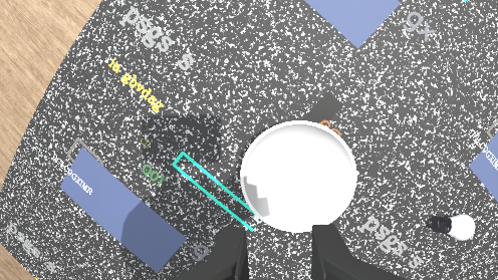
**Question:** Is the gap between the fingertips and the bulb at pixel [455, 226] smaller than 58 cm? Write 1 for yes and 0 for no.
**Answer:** 1

